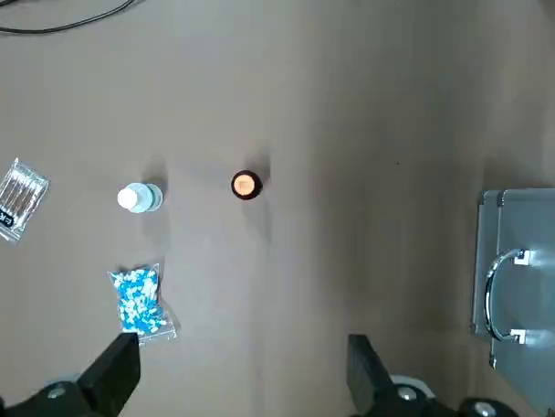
Must the jaws be moved left so they line up with the handle located at (519, 255)? Answer yes or no.
no

Along the approach vector, what's the offset from the TCP to the handle located at (519, 255) in inches? No need to be exact. Don't use digits.
eleven inches

